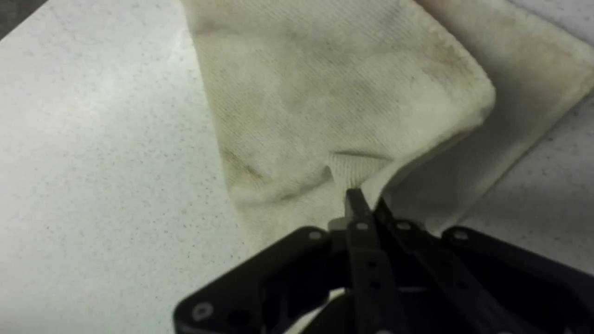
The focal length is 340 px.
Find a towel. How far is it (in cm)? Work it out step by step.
Location: (351, 82)
Opposite edges: (214, 125), (552, 125)
Size in the image = 552 - 214 = 338 px
Real size: about 18.4 cm
Distance from the camera = focal length * real size / size in the image = 340 * 18.4 / 338 = 18.5 cm
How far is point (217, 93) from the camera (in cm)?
21.4
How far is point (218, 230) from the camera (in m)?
0.26
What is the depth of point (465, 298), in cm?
8.4
